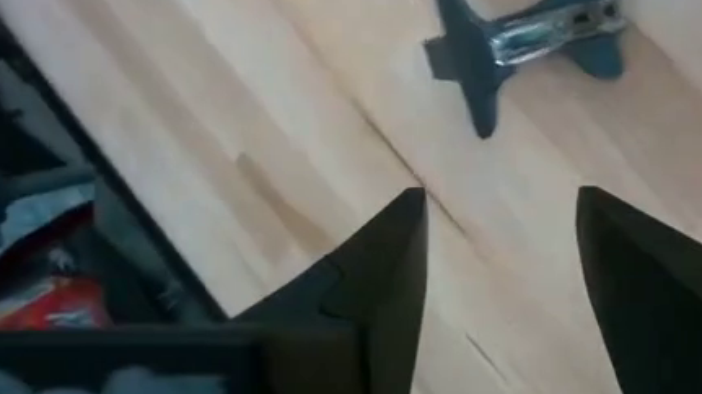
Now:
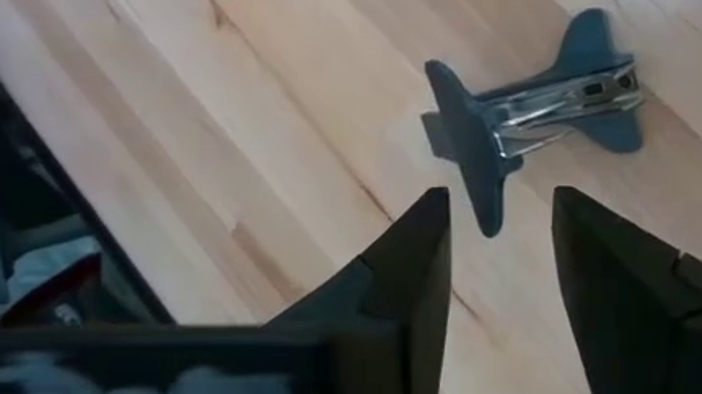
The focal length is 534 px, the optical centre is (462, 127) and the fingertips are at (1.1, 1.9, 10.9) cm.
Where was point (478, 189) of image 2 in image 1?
[475, 98]
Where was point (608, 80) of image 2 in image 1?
[594, 10]
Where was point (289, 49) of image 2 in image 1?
out of view
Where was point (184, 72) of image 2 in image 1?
[192, 6]
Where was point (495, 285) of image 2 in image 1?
[484, 195]
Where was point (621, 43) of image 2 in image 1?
out of view
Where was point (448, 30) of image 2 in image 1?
out of view
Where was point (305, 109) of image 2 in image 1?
[309, 39]
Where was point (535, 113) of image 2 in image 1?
[527, 39]
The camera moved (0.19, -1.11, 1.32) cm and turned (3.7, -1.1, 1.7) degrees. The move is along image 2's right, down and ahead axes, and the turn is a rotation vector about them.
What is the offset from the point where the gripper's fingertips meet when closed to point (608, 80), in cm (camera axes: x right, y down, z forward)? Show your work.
Same point in image 1: (594, 10)
Lens distortion: small
With the camera's turn undone = (594, 10) rotated by (-3.7, 1.1, -1.7) degrees = (600, 41)
Disparity in y = 41 - 80 = -39 px
Pixels from centre = 41 - 127 = -86 px
Depth = (focal length * move down - pixels from centre * move ahead) / disparity = (534 * (-1.11) - (-86) * 1.32) / (-39) = (-592.74 - (-113.52)) / (-39) = -479.22 / (-39) = 12.3 cm
Right of the camera = (x - centre x) * depth / focal length = (608 - 462) * 12.3 / 534 = 3.4 cm
Down from the camera = (y - centre y) * depth / focal length = (80 - 127) * 12.3 / 534 = -1.1 cm
From the fingertips = (right, down, depth) - fingertips = (3.4, -1.1, 12.3) - (1.1, 1.9, 10.9) = (2.3, -3.0, 1.4) cm
Between the fingers? no
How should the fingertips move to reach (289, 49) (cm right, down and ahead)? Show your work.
Same point in image 1: out of view, so can't triangulate
Depth ≈ 18.5 cm
Right of the camera = (x - centre x) * depth / focal length = (289 - 462) * 18.5 / 534 = -6.0 cm
Down from the camera = (y - centre y) * depth / focal length = (49 - 127) * 18.5 / 534 = -2.7 cm
From the fingertips = (right, down, depth) - fingertips = (-6.0, -2.7, 18.5) - (1.1, 1.9, 10.9) = (-7.1, -4.6, 7.6) cm
Between the fingers? no
